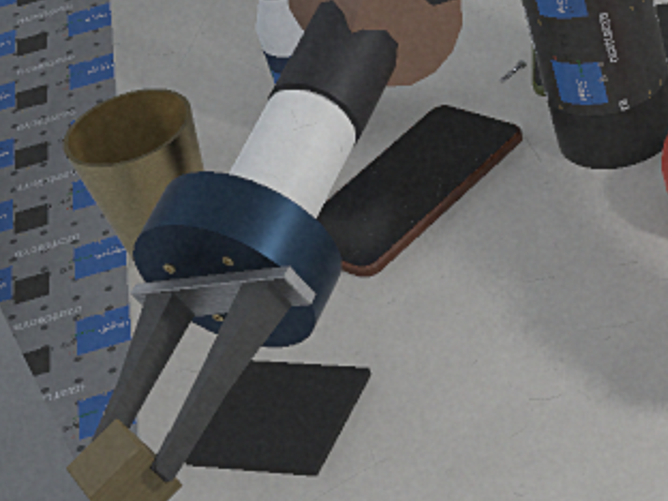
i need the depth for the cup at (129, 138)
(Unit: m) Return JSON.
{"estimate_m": 1.28}
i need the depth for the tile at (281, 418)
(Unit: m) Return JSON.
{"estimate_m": 1.12}
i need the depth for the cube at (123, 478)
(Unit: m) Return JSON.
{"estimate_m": 0.79}
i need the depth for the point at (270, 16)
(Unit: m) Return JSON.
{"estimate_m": 1.28}
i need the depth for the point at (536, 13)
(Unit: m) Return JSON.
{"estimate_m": 1.18}
